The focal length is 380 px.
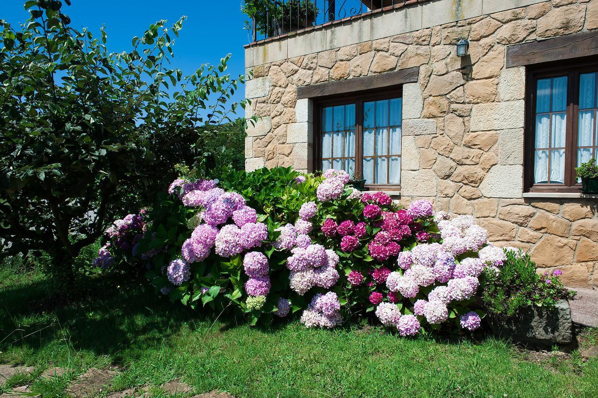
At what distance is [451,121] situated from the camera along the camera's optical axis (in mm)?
4727

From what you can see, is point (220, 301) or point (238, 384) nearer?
point (238, 384)

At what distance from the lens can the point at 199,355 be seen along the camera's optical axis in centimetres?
267

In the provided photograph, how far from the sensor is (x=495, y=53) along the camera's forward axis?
14.6 feet

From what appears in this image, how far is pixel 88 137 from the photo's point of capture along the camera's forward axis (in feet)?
9.86

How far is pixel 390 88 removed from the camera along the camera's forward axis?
5.30 m

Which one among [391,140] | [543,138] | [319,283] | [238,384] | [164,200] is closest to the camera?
[238,384]

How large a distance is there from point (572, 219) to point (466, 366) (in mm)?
2600

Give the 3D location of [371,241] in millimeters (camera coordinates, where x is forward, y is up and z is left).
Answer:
(3277, -373, -633)

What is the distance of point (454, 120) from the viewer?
4.71 metres

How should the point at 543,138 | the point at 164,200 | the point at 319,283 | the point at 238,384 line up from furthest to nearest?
the point at 543,138 > the point at 164,200 > the point at 319,283 > the point at 238,384

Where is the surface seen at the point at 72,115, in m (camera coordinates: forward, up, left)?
(3.20, 0.71, 1.93)

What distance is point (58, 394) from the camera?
220cm

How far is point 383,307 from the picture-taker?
3.03 metres

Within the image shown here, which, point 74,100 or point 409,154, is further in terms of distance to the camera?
point 409,154

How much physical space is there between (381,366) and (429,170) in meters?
3.04

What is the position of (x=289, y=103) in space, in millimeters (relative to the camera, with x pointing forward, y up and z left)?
(5988, 1529, 145)

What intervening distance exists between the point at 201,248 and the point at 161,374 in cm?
103

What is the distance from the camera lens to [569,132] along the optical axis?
13.9ft

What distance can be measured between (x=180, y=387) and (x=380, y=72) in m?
4.53

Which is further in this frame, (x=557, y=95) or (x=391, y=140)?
(x=391, y=140)

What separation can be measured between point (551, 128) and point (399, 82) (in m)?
1.89

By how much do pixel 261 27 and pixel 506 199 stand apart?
15.3 feet
